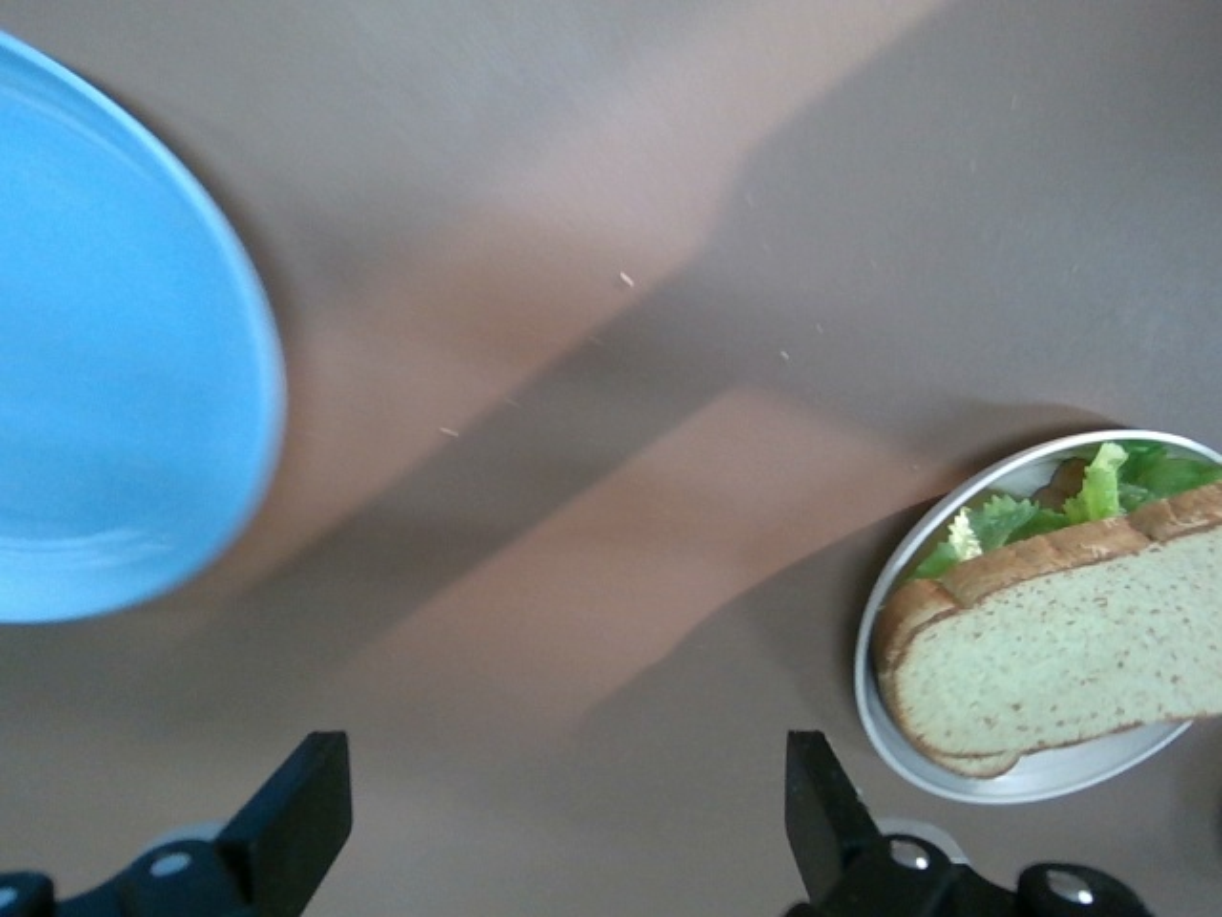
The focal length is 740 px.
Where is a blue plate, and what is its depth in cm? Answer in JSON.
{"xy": [96, 363], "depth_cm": 25.7}
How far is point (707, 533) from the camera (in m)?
0.321
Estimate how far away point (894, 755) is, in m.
0.357
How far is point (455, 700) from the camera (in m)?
0.338
